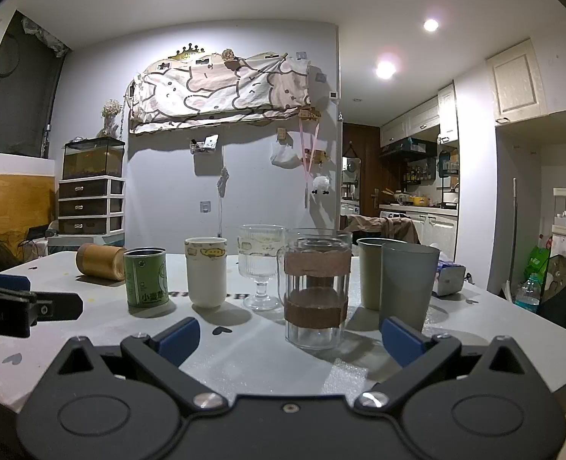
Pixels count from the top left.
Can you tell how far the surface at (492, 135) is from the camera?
1318 millimeters.
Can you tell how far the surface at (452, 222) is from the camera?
1834 millimeters.
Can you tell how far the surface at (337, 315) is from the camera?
282 millimeters.
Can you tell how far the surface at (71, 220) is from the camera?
1079 millimeters.
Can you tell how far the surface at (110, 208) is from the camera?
1148 millimeters.
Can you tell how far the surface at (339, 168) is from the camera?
1362 millimeters.
